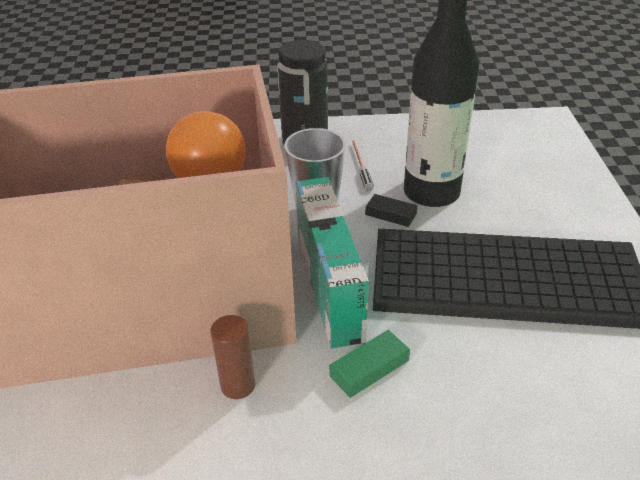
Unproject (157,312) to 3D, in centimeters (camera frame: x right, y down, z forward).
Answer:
(-15.5, 6.9, 65.4)

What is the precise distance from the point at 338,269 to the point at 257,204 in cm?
12.2

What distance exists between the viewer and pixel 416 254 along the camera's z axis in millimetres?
802

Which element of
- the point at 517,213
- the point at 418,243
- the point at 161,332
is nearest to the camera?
the point at 161,332

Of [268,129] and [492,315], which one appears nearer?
[268,129]

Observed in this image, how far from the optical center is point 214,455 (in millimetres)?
621

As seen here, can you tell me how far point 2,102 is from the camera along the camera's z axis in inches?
27.30

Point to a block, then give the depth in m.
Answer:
(391, 210), 0.863 m

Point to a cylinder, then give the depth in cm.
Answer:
(233, 356), 62.5 cm

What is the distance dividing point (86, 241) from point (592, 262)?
0.548 meters

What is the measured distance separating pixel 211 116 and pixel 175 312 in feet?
0.622

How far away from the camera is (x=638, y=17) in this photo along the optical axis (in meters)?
3.163

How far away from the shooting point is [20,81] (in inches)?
109.65

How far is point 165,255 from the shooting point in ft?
2.005

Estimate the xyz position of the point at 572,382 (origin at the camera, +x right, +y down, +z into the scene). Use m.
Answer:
(0.249, 0.140, 0.676)

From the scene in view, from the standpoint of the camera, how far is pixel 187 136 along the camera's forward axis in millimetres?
631

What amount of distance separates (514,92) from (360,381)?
7.309 ft

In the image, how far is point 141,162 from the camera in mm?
767

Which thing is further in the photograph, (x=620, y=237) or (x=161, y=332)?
(x=620, y=237)
